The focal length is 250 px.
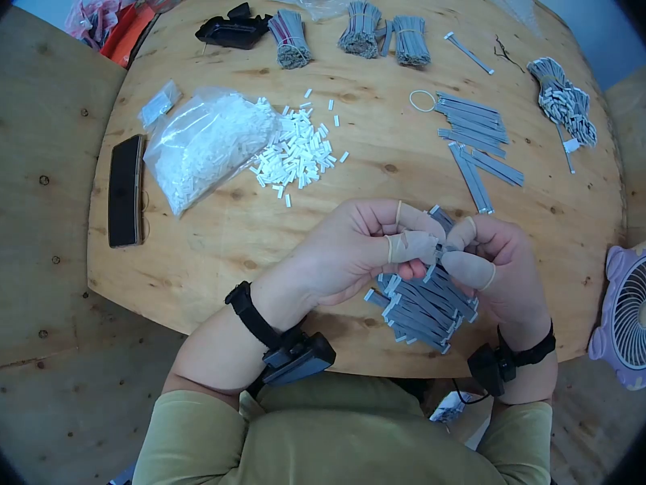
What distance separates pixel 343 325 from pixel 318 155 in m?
0.184

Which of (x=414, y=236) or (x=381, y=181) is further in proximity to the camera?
(x=381, y=181)

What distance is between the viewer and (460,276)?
154 millimetres

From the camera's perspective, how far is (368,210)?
185 millimetres

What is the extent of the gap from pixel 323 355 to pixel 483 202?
0.236 m

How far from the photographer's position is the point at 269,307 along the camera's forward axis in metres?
0.195

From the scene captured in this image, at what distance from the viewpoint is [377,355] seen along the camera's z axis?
25.7cm

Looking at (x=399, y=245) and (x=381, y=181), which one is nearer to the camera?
(x=399, y=245)

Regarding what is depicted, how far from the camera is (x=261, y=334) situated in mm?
203

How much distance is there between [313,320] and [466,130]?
0.284m

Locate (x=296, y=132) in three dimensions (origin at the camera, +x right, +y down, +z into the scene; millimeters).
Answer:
(-28, -118, 248)

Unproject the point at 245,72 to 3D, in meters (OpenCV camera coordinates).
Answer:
(-0.101, -0.226, 0.261)

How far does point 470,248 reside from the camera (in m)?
0.185

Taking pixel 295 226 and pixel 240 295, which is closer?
pixel 240 295

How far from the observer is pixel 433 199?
24.7 centimetres

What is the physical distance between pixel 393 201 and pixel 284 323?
13.5cm

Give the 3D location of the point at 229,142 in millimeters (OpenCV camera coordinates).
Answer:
(-95, -102, 226)

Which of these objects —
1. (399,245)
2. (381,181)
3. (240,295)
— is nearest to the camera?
(399,245)

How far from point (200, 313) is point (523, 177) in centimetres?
44.9

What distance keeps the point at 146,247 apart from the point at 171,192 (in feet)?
0.348

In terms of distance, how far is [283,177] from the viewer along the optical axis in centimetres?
25.5

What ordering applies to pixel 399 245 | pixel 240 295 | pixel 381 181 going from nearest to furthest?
1. pixel 399 245
2. pixel 240 295
3. pixel 381 181

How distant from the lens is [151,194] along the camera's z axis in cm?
27.6
